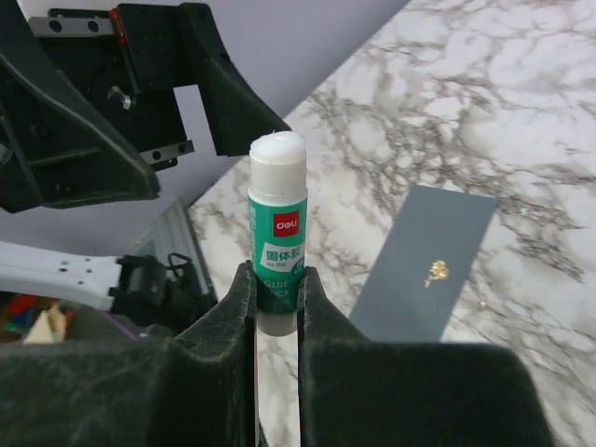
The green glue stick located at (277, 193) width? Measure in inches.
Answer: 0.7 inches
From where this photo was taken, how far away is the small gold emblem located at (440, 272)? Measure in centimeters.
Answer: 41.7 centimeters
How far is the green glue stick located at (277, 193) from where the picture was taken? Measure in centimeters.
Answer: 10.9 centimeters
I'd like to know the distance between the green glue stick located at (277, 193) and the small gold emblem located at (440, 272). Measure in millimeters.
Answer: 356 millimeters
